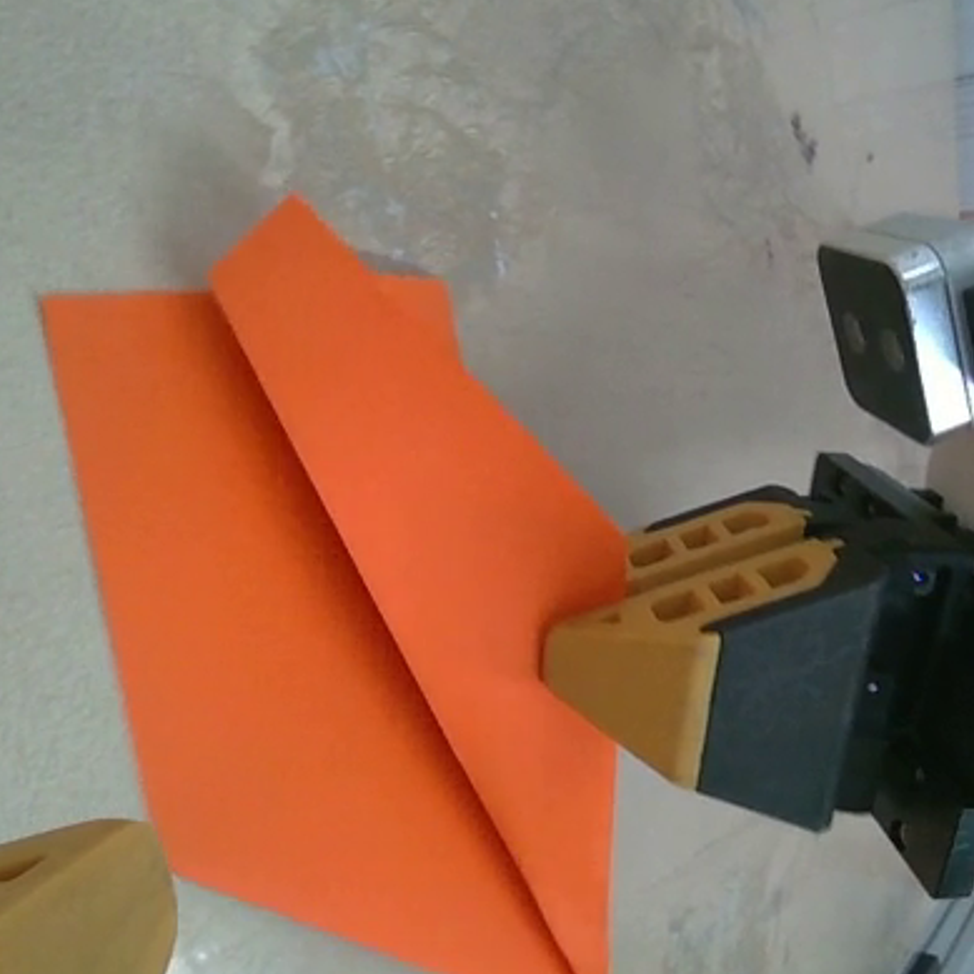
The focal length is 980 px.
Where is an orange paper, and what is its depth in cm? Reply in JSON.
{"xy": [341, 549], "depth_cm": 20.0}
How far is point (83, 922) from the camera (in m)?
0.081
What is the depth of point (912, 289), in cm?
18.9
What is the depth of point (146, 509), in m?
0.166
